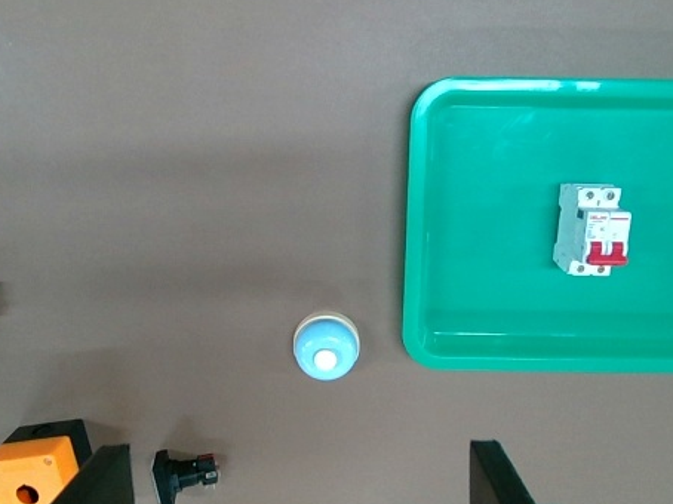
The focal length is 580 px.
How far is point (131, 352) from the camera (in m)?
0.568
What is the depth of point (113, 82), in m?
0.506
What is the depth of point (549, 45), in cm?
49.4
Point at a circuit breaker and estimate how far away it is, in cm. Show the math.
Pixel: (590, 248)
Endpoints: (558, 227), (629, 232)
Apparent span = sqrt((629 - 558)^2 + (232 - 227)^2) = 71 px
Physical span: about 6.1 cm
Depth = focal length * physical span / apparent span = 580 * 6.1 / 71 = 49.8 cm
